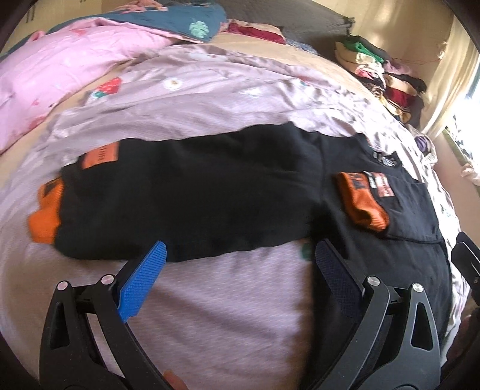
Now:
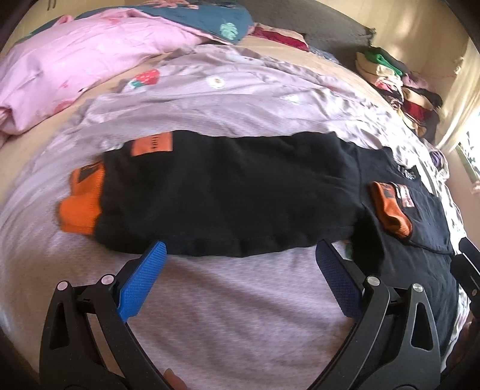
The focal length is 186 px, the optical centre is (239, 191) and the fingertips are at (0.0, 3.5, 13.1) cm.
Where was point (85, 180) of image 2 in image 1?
[48, 194]
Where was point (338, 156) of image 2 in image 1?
[294, 148]
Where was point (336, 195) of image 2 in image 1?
[287, 191]
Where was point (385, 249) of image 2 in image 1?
[352, 247]
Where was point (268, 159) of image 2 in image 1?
[215, 158]
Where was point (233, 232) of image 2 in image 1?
[168, 237]
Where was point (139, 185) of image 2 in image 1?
[88, 196]
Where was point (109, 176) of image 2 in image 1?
[66, 189]
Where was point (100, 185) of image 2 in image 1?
[59, 199]
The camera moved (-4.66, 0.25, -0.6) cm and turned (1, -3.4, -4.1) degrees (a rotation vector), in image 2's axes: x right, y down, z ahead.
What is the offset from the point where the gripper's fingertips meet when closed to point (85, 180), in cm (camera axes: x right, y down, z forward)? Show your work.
Same point in image 1: (48, 194)
Lens distortion: too large to triangulate
Estimated depth ≈ 13.7 cm
Right of the camera ≈ -15.4 cm
Down from the camera ≈ -1.1 cm
From the fingertips = (right, down, depth) − fingertips = (-15.4, -1.1, 13.7) − (0.0, 3.5, 13.1) = (-15.4, -4.6, 0.6) cm
Would the fingertips close on that exact spot? no
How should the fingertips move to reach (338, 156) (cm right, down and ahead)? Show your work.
Same point in image 1: (294, 148)
Lens distortion: too large to triangulate
Estimated depth ≈ 21.0 cm
Right of the camera ≈ 12.6 cm
Down from the camera ≈ -4.4 cm
From the fingertips = (right, down, depth) − fingertips = (12.6, -4.4, 21.0) − (0.0, 3.5, 13.1) = (12.6, -7.9, 7.9) cm
Would the fingertips close on that exact spot? no
